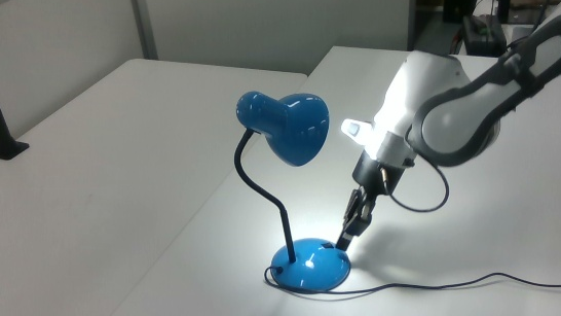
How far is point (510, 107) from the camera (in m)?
0.81
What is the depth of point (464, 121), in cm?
81.8
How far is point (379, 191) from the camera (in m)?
0.99
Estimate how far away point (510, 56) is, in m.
0.80
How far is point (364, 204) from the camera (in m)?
1.00
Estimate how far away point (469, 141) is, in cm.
82.4
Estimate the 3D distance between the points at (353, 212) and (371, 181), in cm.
6.6
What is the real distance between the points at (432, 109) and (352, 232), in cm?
26.9
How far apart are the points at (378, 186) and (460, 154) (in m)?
0.18
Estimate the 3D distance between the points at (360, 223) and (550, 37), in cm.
38.2
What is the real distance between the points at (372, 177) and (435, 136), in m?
0.17
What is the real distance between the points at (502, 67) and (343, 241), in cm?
38.9
